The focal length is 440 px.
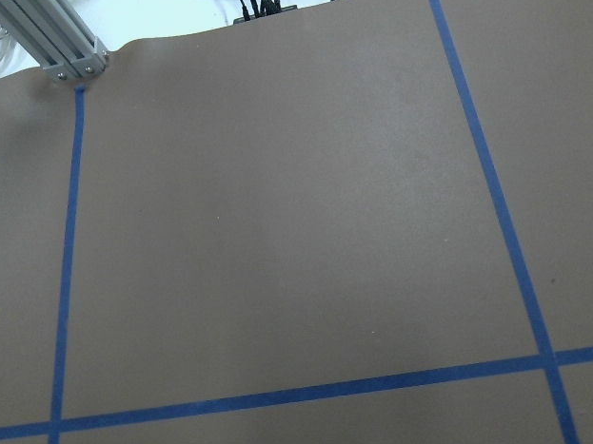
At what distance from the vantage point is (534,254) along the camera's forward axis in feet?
1.168

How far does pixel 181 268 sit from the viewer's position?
0.399m

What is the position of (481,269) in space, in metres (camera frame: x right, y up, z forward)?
(0.151, -0.039, 0.358)

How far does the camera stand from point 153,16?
1.981 feet

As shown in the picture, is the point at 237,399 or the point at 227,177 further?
the point at 227,177

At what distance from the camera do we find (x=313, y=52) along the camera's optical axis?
470 mm

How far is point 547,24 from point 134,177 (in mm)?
441

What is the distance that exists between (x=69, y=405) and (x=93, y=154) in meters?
0.247

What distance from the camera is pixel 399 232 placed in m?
0.381

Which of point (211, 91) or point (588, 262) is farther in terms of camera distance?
point (211, 91)

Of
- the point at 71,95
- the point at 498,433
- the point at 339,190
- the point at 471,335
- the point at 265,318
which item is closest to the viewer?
the point at 498,433

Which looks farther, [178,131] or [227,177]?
[178,131]

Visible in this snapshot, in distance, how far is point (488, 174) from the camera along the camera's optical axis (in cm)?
38.8

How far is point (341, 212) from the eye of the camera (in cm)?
39.6

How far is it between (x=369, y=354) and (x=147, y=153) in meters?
0.295

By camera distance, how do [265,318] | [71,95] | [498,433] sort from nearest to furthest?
[498,433] → [265,318] → [71,95]

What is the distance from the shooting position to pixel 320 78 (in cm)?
45.5

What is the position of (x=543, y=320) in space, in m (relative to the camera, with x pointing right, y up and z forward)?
(0.190, -0.076, 0.336)

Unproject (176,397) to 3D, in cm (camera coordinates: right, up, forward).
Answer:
(-9.8, -14.3, 35.7)

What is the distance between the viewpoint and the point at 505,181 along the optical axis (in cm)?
38.3

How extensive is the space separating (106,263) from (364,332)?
24.6 centimetres

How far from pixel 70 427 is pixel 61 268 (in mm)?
143

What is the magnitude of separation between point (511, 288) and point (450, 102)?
184mm
